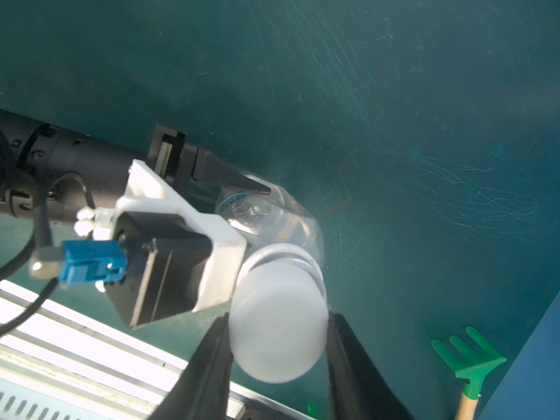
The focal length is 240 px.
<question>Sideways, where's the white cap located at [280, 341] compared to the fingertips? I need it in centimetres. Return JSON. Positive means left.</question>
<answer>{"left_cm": -0.3}</answer>
